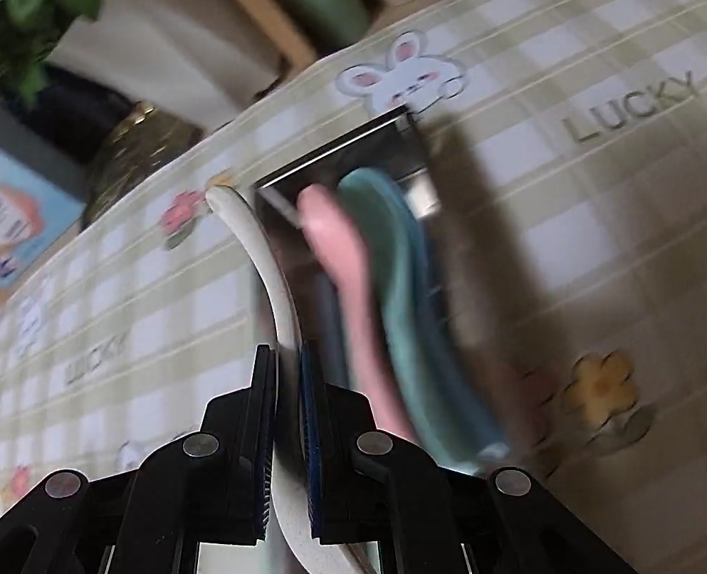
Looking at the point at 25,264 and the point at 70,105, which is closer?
the point at 70,105

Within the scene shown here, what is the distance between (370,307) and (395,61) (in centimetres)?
19.8

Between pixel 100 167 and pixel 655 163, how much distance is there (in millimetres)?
632

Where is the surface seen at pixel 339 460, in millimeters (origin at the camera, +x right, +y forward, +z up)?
(-2, 82, -34)

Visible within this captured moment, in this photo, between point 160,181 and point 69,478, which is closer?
point 69,478

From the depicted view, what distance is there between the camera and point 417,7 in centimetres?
34.6

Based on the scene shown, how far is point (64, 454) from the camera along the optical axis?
28.1 centimetres

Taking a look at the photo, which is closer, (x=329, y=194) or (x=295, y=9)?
(x=329, y=194)

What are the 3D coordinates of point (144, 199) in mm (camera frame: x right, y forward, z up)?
(-194, 374, 81)

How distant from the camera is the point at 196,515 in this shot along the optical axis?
0.07 meters

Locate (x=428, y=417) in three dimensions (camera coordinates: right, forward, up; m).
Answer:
(0.028, 0.155, -0.048)

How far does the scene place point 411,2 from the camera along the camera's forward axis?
1.154 feet

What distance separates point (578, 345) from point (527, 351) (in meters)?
0.02

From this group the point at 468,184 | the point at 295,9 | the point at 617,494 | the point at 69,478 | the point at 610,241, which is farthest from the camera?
the point at 295,9

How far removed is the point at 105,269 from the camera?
14.10 inches

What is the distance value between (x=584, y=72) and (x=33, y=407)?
1.702ft

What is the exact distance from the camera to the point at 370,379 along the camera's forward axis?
0.574ft

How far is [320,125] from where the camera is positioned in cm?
29.5

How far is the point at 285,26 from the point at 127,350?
278 mm

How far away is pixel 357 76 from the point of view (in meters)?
0.30

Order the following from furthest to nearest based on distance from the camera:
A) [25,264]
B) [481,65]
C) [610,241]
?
[25,264] > [481,65] > [610,241]

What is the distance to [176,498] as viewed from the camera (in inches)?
2.49

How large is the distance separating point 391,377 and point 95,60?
1.079ft
